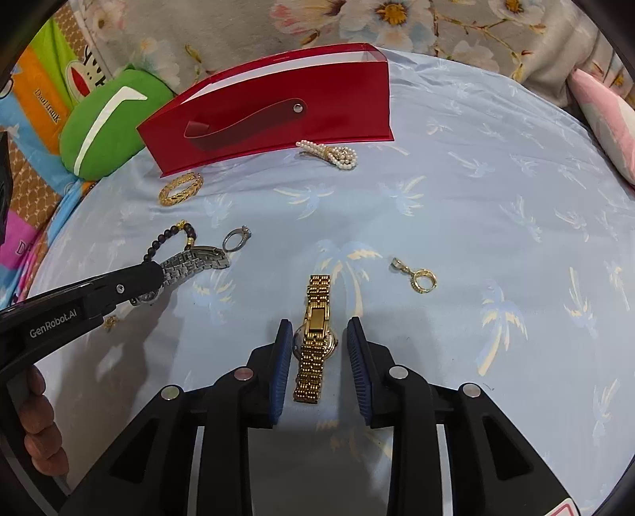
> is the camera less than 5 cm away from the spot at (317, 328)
Nope.
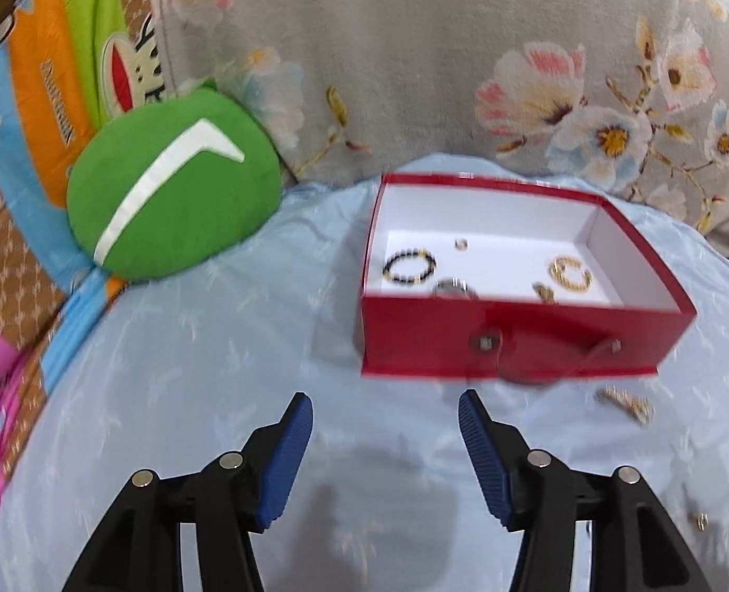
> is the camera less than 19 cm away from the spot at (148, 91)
Nope.
